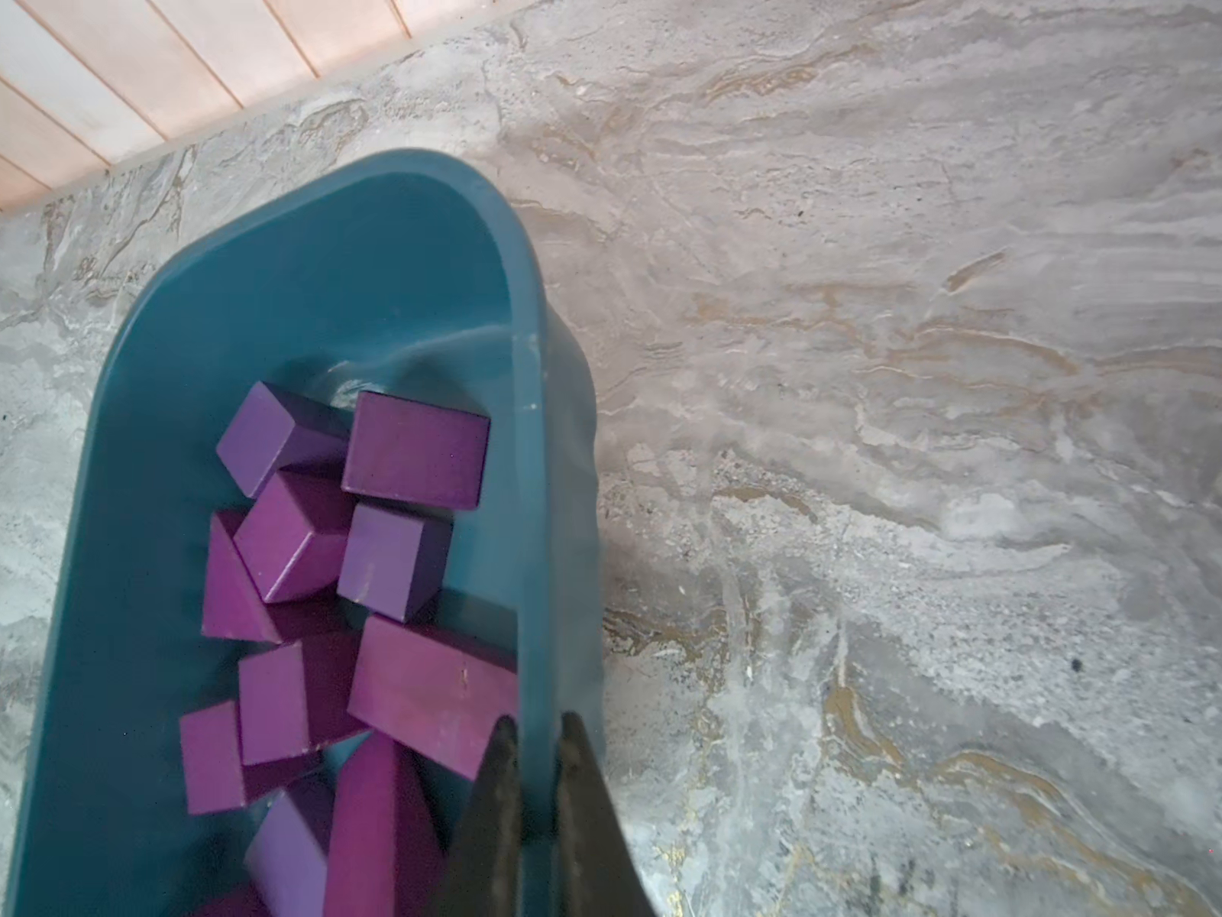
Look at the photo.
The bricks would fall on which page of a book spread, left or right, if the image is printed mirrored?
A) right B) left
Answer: A) right
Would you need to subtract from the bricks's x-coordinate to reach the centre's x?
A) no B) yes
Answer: A) no
